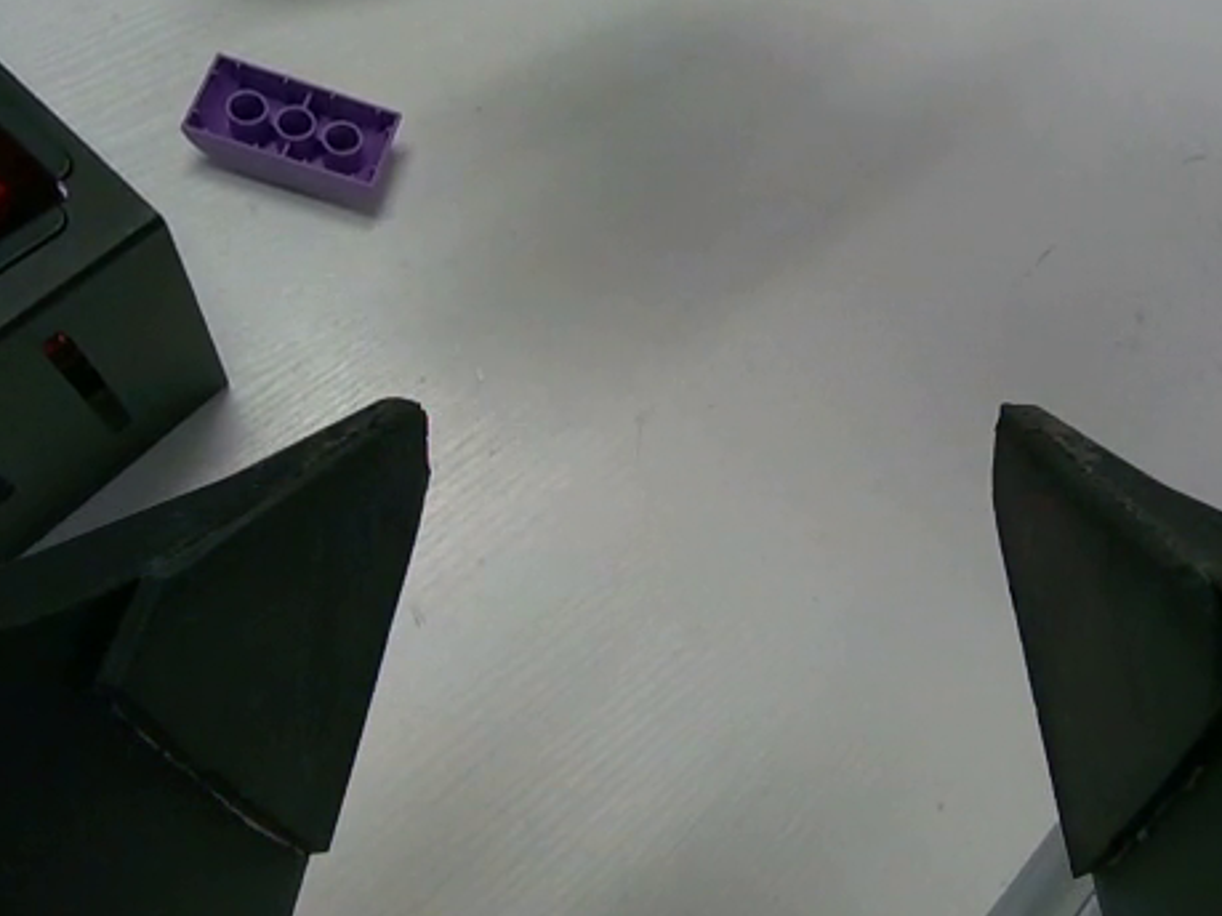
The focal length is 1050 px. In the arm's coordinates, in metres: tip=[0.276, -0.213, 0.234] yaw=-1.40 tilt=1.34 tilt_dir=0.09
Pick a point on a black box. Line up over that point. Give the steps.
Black box: at (59, 339)
Going straight down, the gripper lands at: (503, 631)
Error right in the picture ≈ -0.116 m
Error up in the picture ≈ 0.041 m
Picture right, in the arm's axes = (cos(yaw), sin(yaw)) = (cos(-1.40), sin(-1.40)) = (0.170, -0.985)
Picture up, in the arm's axes = (-sin(yaw), cos(yaw)) = (0.985, 0.170)
Move = error right × picture right + error up × picture up = -0.116 × (0.170, -0.985) + 0.041 × (0.985, 0.170) = (0.021, 0.121) m
New position = tip + move = (0.276, -0.213) + (0.021, 0.121) = (0.297, -0.092) m
Distance to move = √(0.021² + 0.121²) = 0.123 m
Already lined up (within 0.02 m)? 0.123 ≥ 0.02, so no
